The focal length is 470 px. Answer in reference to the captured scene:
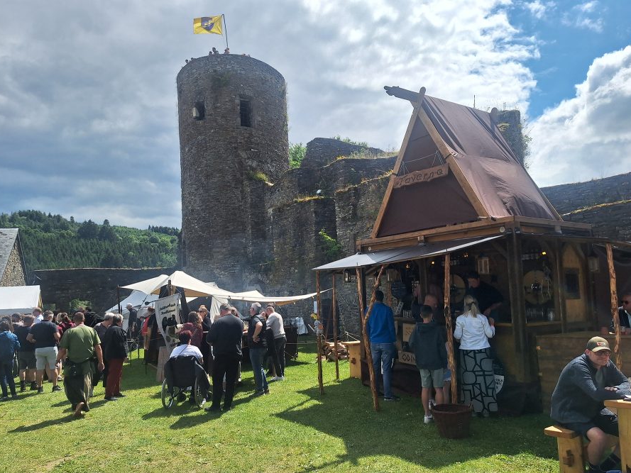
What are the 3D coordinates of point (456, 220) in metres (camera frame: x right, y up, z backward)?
(2.16, 0.24, -7.15)

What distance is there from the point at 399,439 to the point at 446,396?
1.04 metres

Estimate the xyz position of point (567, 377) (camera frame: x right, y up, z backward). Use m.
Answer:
(2.20, -1.23, -4.07)

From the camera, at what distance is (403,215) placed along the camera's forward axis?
8.26 m

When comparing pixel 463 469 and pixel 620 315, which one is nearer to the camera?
pixel 463 469

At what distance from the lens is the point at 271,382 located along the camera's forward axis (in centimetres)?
916

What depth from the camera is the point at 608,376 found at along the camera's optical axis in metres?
4.09

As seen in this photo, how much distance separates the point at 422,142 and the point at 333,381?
4713 millimetres

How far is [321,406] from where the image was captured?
7.01m

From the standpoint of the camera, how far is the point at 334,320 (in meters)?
8.21

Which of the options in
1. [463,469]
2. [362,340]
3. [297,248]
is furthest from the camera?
[297,248]

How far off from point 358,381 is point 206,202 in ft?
48.8

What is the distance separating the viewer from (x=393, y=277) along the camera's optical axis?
9.54 meters

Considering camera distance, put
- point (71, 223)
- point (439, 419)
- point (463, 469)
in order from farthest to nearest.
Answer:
1. point (71, 223)
2. point (439, 419)
3. point (463, 469)

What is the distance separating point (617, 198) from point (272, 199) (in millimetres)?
13068

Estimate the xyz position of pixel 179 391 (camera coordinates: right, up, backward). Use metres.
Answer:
(-2.20, -2.50, -7.63)

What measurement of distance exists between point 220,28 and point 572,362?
23.1m

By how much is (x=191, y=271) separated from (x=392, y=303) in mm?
14422

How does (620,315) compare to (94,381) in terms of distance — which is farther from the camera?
(94,381)

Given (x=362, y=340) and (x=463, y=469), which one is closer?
(x=463, y=469)

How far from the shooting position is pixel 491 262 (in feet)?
23.7

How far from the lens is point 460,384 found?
639cm

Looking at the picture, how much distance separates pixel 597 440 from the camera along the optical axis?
384 cm
